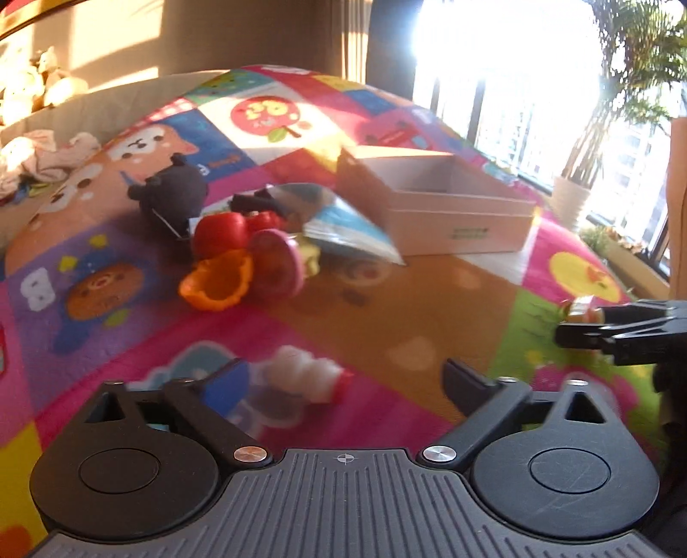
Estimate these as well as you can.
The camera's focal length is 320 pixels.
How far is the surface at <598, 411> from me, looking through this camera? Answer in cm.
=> Estimated at 6.5 centimetres.
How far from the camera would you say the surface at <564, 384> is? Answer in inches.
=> Somewhere near 7.1 inches.
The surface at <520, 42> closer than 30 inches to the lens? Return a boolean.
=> False
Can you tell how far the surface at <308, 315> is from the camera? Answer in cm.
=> The camera is 23.6 centimetres from the surface at <308, 315>.
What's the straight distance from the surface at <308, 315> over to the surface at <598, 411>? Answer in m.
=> Approximately 0.198 metres.
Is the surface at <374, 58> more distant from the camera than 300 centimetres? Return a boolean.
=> False
